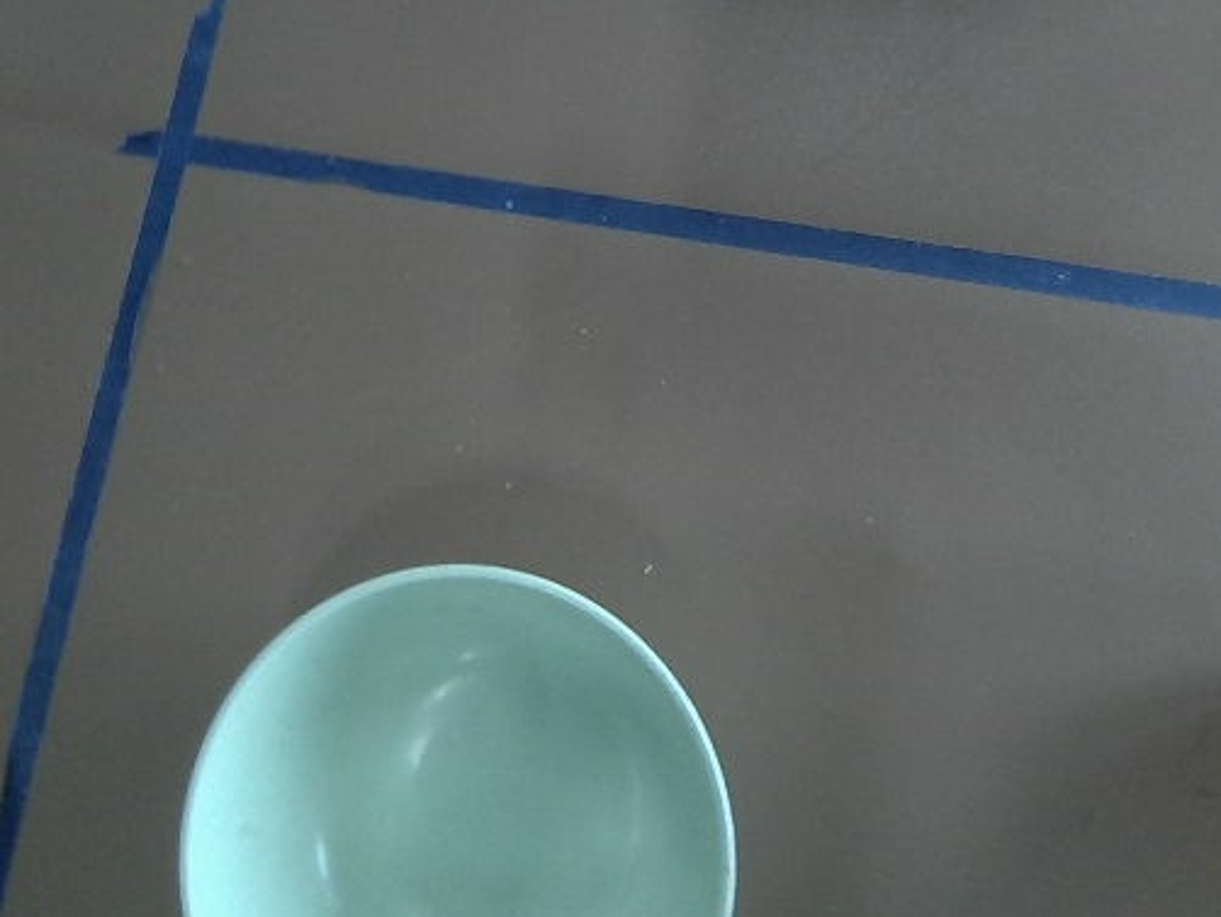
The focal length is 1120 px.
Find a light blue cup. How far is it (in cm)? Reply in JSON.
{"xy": [453, 747], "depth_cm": 32.2}
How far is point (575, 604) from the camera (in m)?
0.287
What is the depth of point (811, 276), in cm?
34.1
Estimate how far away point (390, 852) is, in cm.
31.8
